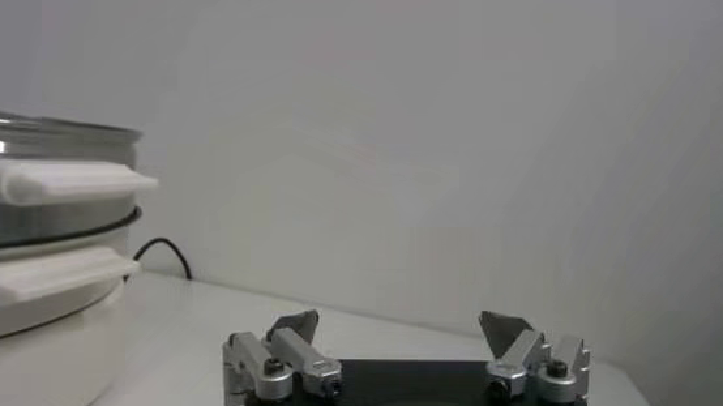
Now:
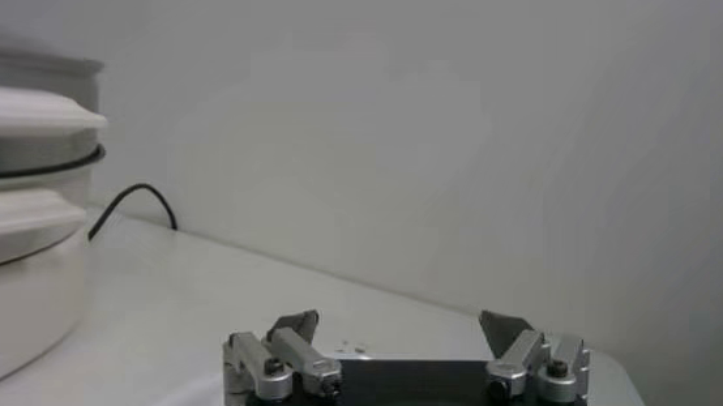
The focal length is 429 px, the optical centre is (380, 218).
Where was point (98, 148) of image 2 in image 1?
[135, 208]
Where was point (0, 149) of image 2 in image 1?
[70, 214]
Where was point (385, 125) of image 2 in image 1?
[385, 167]
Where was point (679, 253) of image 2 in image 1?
[662, 262]
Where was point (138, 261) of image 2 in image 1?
[162, 311]
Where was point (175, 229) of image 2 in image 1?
[190, 278]
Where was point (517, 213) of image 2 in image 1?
[512, 238]
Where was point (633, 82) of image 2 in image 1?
[602, 114]
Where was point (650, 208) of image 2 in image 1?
[631, 223]
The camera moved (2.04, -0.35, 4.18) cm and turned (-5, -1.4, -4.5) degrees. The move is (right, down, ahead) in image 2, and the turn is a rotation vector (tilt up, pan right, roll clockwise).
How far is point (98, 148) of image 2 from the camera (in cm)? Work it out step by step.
Match in image 1: (135, 208)
Lens distortion: small
Without the rotation = (135, 208) rotated by (5, 1.4, 4.5) degrees = (150, 152)
Disparity in x = 150 − 98 = 52 px
Pixels from centre = 150 − 380 = -230 px
Depth = (focal length × move right − pixels from centre × move ahead) ÷ disparity = (429 × 2.04 − (-230) × 4.18) ÷ 52 = (875.16 − (-961.4)) ÷ 52 = 1836.56 ÷ 52 = 35.3 cm
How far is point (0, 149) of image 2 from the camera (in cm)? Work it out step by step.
Match in image 1: (70, 214)
Lens distortion: small
Without the rotation = (70, 214) rotated by (5, 1.4, 4.5) degrees = (86, 153)
Disparity in x = 86 − 0 = 86 px
Pixels from centre = 86 − 380 = -294 px
Depth = (focal length × move right − pixels from centre × move ahead) ÷ disparity = (429 × 2.04 − (-294) × 4.18) ÷ 86 = (875.16 − (-1228.92)) ÷ 86 = 2104.08 ÷ 86 = 24.5 cm
